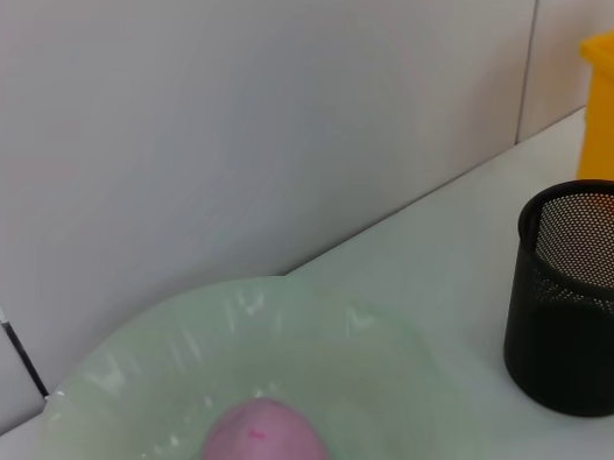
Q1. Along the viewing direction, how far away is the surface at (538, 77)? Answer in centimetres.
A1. 56.1 cm

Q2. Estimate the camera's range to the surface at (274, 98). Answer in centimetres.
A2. 41.6 cm

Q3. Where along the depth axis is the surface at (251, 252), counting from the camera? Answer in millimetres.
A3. 475 mm

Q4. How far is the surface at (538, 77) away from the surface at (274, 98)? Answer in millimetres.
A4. 250 mm

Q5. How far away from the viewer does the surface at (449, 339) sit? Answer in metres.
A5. 0.447 m

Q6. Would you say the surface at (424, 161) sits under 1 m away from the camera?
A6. yes

